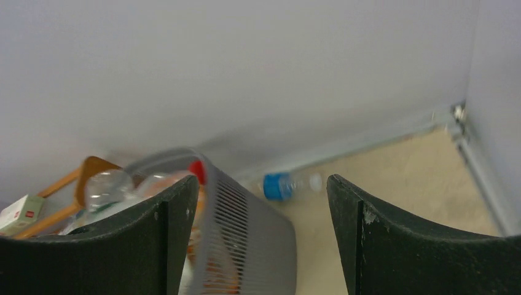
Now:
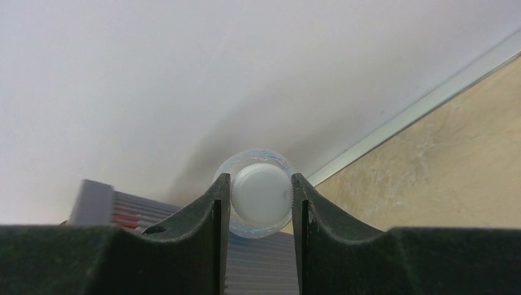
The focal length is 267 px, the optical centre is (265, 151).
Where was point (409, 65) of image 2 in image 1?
[347, 129]
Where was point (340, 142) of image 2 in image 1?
[296, 155]
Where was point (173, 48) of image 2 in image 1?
[243, 89]
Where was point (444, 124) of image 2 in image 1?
[354, 164]
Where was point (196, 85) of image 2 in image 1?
[241, 106]
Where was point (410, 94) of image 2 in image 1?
[342, 142]
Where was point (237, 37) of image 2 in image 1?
[276, 94]
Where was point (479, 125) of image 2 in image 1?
[368, 169]
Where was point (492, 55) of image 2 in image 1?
[383, 137]
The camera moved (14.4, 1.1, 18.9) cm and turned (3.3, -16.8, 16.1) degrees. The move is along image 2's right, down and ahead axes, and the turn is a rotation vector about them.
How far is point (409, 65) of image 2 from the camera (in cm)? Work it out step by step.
Same point in image 1: (347, 129)
Lens distortion: small
With the camera's turn undone = (347, 129) rotated by (-3.3, 16.8, -16.1) degrees = (433, 105)
Disparity in y = 105 - 65 = 40 px
Pixels from centre = 105 - 151 = -46 px
Depth = (focal length × move down - pixels from centre × move ahead) / disparity = (267 × 1.1 - (-46) × 18.9) / 40 = (293.7 - (-869.4)) / 40 = 1163.1 / 40 = 29.1 cm
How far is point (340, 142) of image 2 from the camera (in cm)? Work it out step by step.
Same point in image 1: (296, 155)
Lens distortion: small
With the camera's turn undone = (296, 155) rotated by (-3.3, 16.8, -16.1) degrees = (382, 150)
Disparity in x = 382 - 340 = 42 px
Pixels from centre = 382 - 265 = 117 px
Depth = (focal length × move right - pixels from centre × move ahead) / disparity = (267 × 14.4 - 117 × 18.9) / 42 = (3844.8 - 2211.3) / 42 = 1633.5 / 42 = 38.9 cm
